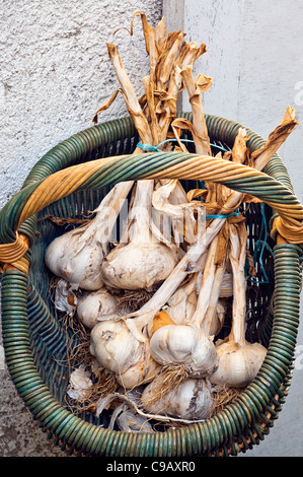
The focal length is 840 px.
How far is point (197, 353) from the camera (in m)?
0.701
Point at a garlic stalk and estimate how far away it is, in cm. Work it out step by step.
Pixel: (236, 343)
Edge pixels: (236, 386), (240, 223)
Size in pixels = √((240 − 236)² + (386 − 223)²) = 163 px
Real size ≈ 14.1 cm
Depth = focal length × real size ÷ size in pixels = 840 × 14.1 ÷ 163 = 72.7 cm
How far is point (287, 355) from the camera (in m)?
0.687
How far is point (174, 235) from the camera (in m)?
0.790
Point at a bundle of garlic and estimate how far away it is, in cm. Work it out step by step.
Pixel: (164, 259)
Edge pixels: (149, 429), (179, 30)
Size in pixels = √((179 − 149)² + (429 − 30)²) = 400 px
Real size ≈ 36.1 cm
Depth = focal length × real size ÷ size in pixels = 840 × 36.1 ÷ 400 = 75.8 cm
